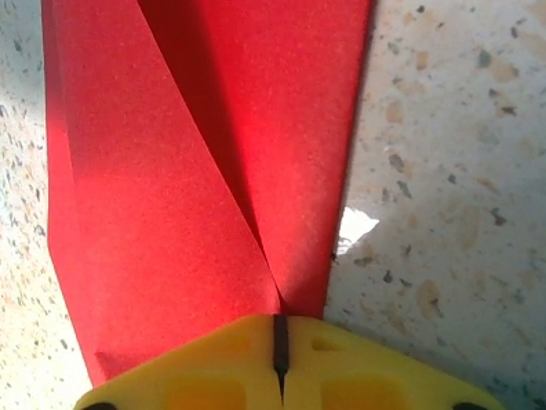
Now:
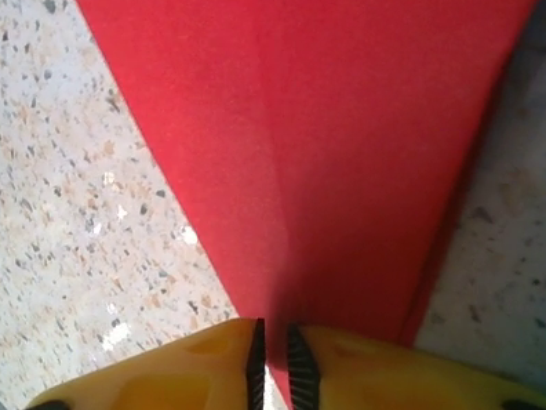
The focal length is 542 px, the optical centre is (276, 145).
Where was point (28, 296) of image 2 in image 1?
out of view
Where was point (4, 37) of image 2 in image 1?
[36, 343]
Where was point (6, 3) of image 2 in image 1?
[38, 326]
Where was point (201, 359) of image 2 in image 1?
on the gripper
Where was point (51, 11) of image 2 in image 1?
[65, 347]
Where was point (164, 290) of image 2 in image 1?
out of view
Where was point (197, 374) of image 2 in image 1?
on the gripper
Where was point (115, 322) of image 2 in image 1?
out of view
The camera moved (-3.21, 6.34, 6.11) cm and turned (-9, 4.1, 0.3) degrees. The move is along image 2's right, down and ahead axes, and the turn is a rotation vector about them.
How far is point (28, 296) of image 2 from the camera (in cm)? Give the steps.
Match in image 1: out of view, so can't triangulate
Depth ≈ 16.8 cm
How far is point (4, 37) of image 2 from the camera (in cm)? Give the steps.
Match in image 1: (36, 343)
Lens distortion: small
With the camera's turn undone = (36, 343) rotated by (9, -4.1, -0.3) degrees = (1, 257)
Parallax in y = 257 - 37 = 220 px
Pixels from centre = 257 - 145 = 112 px
Depth = (focal length · move down - pixels from centre · move ahead) / parallax = (542 · 6.34 - 112 · 6.11) / 220 = (3436.28 - 684.32) / 220 = 2751.96 / 220 = 12.5 cm
